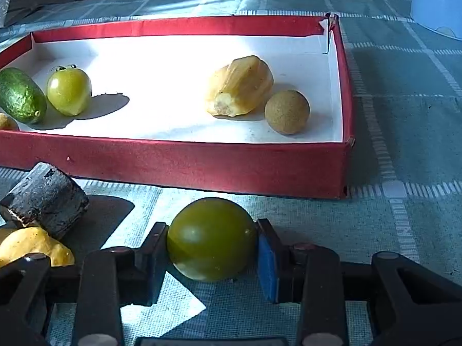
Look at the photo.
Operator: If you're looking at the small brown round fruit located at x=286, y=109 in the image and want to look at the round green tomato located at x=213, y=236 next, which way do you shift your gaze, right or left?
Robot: left
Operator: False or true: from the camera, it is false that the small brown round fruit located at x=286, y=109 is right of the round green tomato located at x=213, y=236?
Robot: false
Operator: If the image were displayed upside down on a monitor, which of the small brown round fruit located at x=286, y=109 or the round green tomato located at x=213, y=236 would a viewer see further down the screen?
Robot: the small brown round fruit
